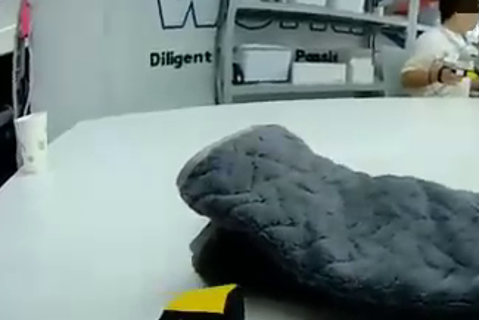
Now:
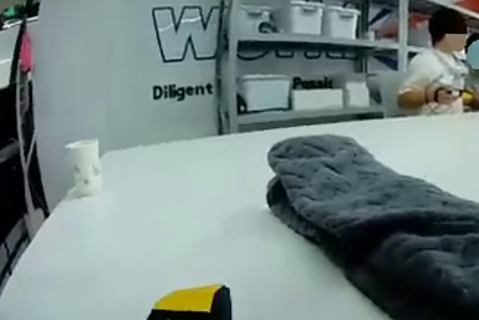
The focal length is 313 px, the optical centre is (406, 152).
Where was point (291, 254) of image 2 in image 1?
[167, 285]
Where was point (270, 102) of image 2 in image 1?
[268, 73]
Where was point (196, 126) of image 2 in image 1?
[192, 94]
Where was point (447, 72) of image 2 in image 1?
[454, 51]
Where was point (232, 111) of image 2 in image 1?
[226, 81]
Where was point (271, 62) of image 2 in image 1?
[274, 33]
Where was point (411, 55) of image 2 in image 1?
[420, 33]
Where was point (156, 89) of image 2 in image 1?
[154, 55]
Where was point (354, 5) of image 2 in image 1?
out of view
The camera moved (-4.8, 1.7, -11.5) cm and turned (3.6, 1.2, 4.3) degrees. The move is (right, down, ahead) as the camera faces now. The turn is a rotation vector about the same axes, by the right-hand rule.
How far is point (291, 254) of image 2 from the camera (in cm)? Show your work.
Same point in image 1: (167, 285)
Lens distortion: too large to triangulate
Estimated depth: about 24.9 cm
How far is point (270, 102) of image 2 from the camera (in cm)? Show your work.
Same point in image 1: (268, 73)
Lens distortion: too large to triangulate
Estimated depth: about 219.6 cm
